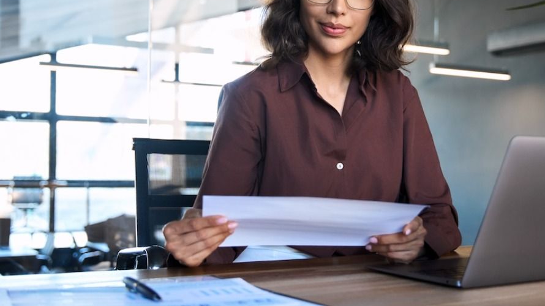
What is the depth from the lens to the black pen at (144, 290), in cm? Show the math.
Opposite edges: (123, 279), (161, 300)
Physical size across the view: about 6.0 cm
Size in the image = sqrt((161 - 123)^2 + (300 - 279)^2) = 43 px
Focal length: about 740 px
Depth = focal length * physical size / size in the image = 740 * 6.0 / 43 = 103.3 cm
